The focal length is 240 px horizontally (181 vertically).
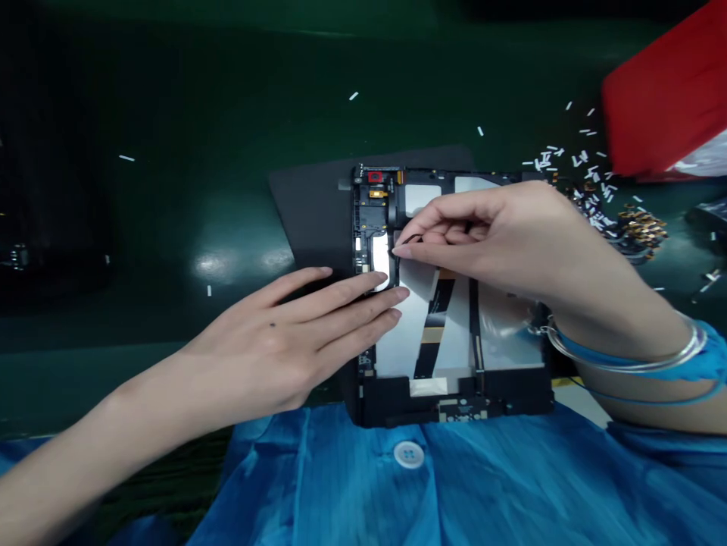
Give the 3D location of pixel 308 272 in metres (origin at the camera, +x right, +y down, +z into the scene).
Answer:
(-0.031, 0.000, 0.129)

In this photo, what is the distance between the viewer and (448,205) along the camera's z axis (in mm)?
134

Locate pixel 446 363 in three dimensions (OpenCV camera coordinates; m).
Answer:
(0.061, 0.090, 0.184)

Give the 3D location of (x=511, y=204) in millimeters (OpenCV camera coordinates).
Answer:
(67, -41, 114)

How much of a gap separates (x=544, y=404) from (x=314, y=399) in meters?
0.173

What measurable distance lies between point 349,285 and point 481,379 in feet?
0.459

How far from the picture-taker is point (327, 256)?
0.165m

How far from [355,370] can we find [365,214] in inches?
5.66

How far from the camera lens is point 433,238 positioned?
0.524 ft

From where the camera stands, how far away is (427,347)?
174 mm

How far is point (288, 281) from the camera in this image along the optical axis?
122mm

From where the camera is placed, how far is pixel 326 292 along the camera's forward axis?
0.393ft

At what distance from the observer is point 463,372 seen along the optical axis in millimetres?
183

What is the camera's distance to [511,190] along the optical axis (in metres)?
0.115

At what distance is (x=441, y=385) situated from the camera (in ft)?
0.576

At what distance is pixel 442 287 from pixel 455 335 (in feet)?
0.180
